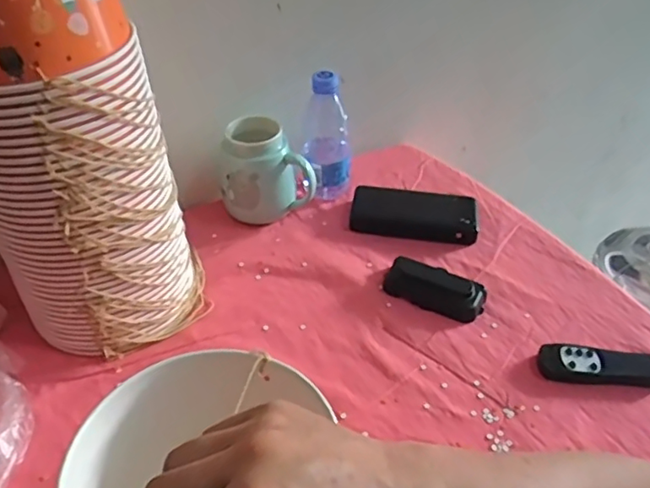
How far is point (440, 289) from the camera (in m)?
0.617
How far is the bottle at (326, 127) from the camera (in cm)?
72.9
